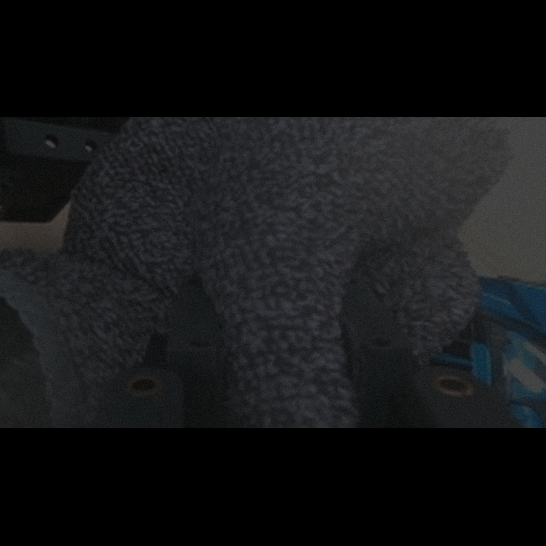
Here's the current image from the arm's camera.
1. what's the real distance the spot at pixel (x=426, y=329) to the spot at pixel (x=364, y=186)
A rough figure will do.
~1 inch
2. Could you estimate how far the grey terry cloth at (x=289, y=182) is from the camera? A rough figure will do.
~3 inches
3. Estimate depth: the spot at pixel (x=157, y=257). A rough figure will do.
~4 inches
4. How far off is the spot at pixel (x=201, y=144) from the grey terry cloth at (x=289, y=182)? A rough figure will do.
~1 inch
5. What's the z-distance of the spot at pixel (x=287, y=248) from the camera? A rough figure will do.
~3 inches
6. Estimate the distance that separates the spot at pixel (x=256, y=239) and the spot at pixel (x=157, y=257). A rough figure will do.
~1 inch
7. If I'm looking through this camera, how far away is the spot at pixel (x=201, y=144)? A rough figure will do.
~4 inches
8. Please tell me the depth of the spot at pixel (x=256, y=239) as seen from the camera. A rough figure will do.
~3 inches
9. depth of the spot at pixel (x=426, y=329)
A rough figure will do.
~4 inches
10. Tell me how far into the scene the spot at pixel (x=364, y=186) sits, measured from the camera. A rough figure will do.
~3 inches
